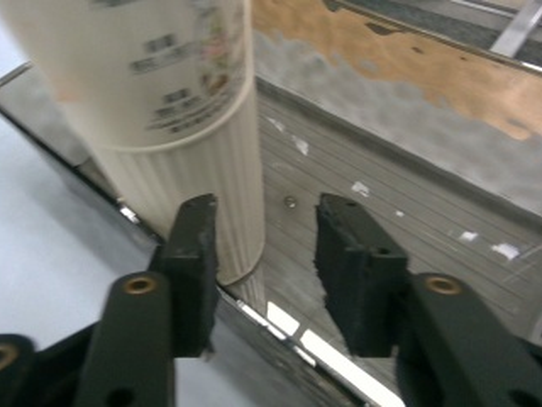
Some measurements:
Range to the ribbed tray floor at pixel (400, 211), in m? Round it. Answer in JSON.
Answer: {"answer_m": 0.21}
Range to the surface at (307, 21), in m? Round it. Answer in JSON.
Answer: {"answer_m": 0.21}
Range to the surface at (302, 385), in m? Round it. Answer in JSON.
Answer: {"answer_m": 0.15}
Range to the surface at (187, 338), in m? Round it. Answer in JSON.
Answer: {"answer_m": 0.08}
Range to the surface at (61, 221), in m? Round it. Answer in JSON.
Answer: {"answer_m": 0.21}
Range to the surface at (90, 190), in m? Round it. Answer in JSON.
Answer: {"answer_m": 0.14}
